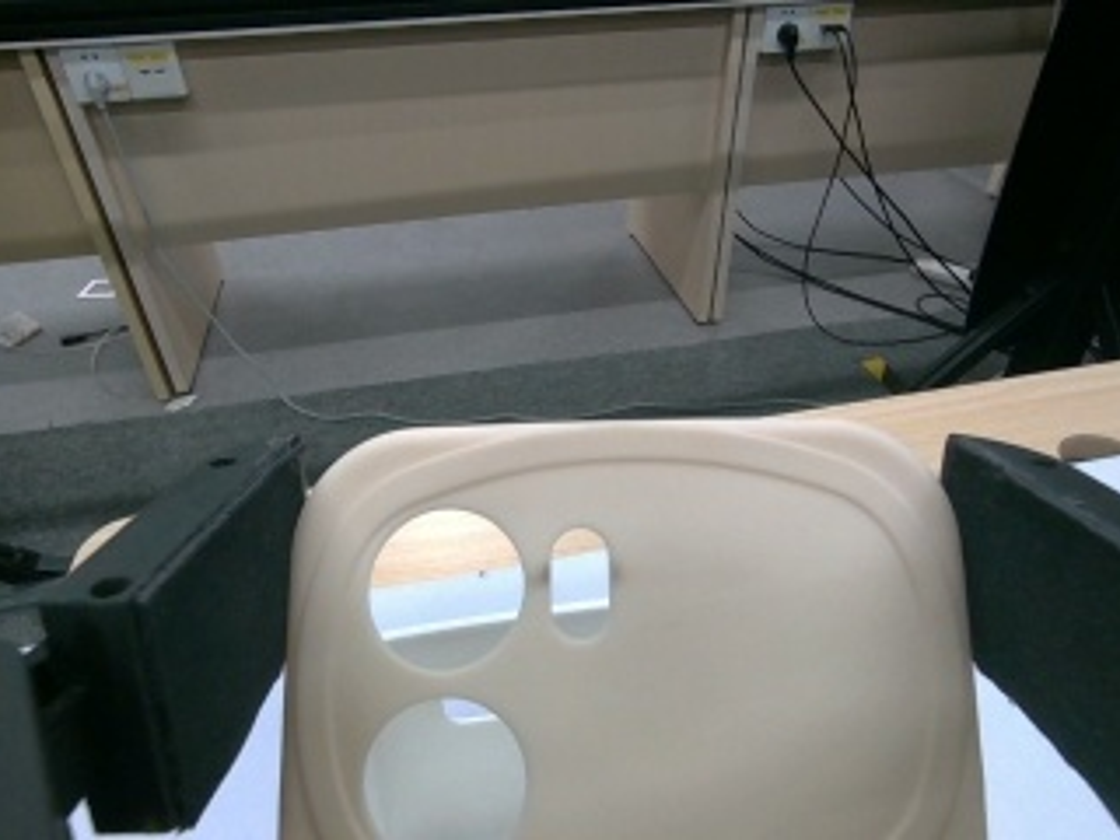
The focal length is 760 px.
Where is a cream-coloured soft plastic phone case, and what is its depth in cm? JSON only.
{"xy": [754, 712], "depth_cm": 8.7}
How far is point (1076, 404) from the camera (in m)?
0.461
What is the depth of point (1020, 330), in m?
1.362
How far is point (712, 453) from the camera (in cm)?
8.7
